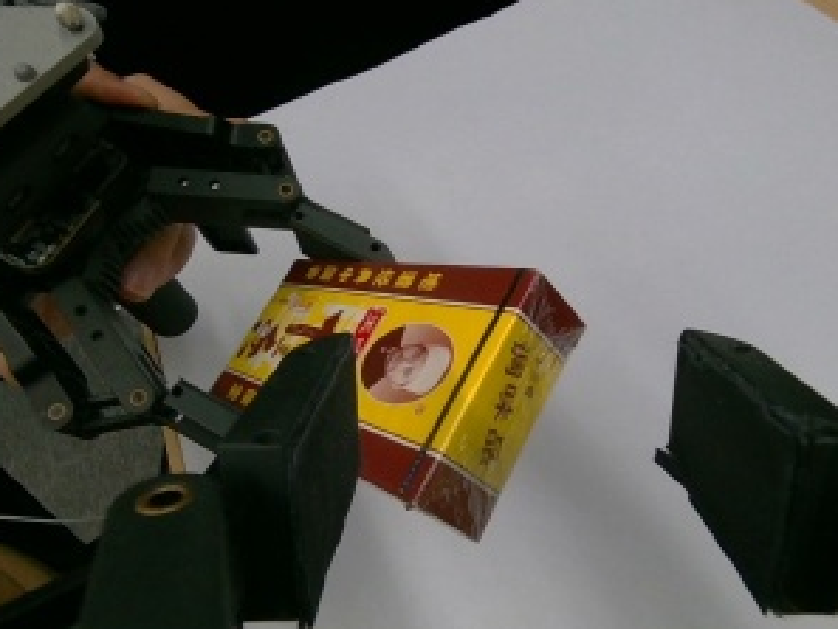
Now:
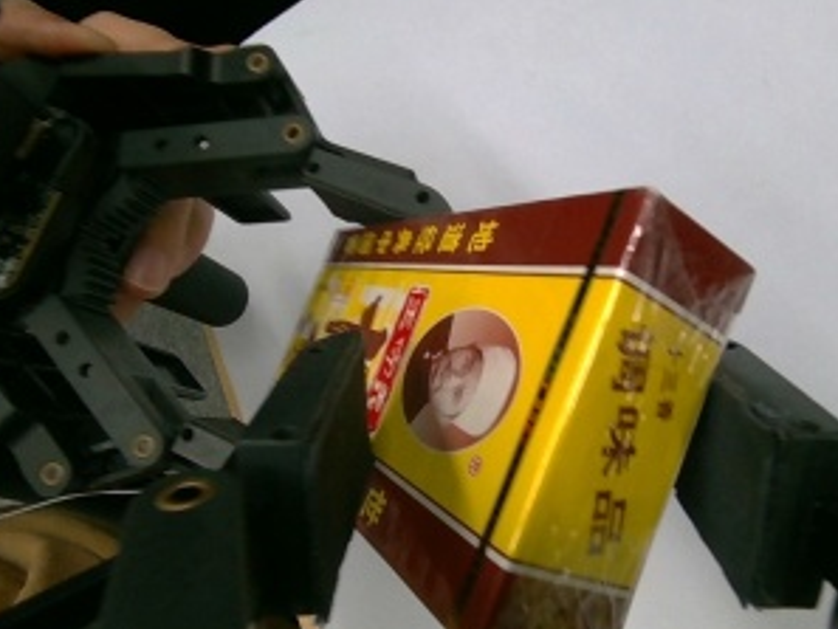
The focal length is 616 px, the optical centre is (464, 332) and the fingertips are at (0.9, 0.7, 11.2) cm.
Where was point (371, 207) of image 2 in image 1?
[337, 249]
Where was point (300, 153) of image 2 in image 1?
[289, 204]
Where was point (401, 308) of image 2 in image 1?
[361, 319]
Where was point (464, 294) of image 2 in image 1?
[414, 314]
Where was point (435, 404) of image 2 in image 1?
[390, 378]
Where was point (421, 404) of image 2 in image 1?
[378, 378]
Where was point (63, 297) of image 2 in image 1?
[84, 280]
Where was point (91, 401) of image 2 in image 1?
[97, 361]
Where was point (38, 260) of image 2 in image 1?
[70, 249]
